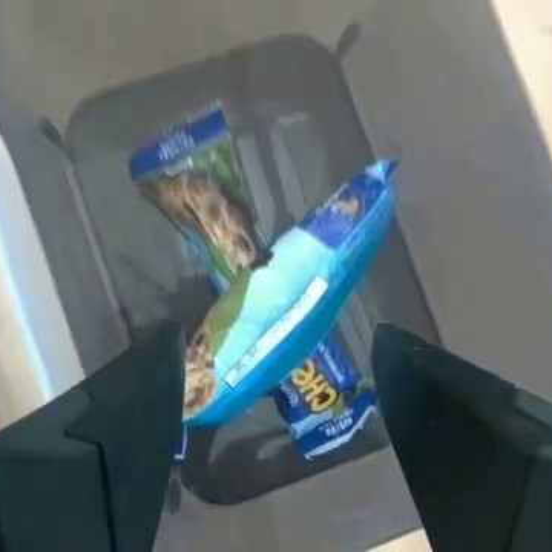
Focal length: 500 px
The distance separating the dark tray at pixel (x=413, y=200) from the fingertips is 117 mm.
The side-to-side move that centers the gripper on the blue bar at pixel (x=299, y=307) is 13 mm right.
